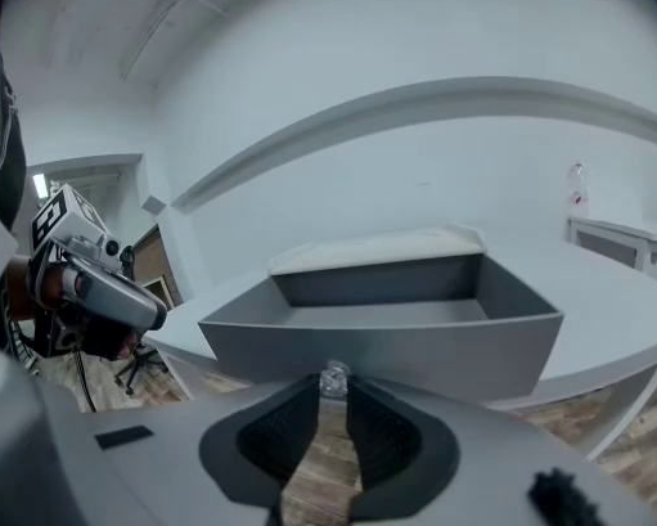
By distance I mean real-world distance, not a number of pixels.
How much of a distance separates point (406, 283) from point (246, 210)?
61.68 inches

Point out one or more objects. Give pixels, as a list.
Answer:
- small clear knob (333, 378)

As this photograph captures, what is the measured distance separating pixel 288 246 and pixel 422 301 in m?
1.304

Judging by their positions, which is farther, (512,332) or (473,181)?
(473,181)

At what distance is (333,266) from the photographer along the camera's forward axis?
0.194m

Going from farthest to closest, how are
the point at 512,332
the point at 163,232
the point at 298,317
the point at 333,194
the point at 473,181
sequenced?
the point at 163,232, the point at 333,194, the point at 473,181, the point at 298,317, the point at 512,332

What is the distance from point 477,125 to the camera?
29.74 inches

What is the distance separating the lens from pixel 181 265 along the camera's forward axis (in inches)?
71.41

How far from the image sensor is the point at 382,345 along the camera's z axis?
0.097 m

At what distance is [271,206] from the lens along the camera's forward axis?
138.2cm

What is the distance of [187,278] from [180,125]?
60.21 inches

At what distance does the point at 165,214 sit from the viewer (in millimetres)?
1720

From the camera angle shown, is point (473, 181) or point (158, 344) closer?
point (158, 344)

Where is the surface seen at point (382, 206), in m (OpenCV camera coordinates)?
(0.310, -0.331, 1.086)

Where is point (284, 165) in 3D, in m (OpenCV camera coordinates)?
(-0.298, -0.670, 1.252)

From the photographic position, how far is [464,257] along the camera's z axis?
0.156m

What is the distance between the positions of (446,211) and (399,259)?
101.1 centimetres

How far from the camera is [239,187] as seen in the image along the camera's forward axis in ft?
4.766
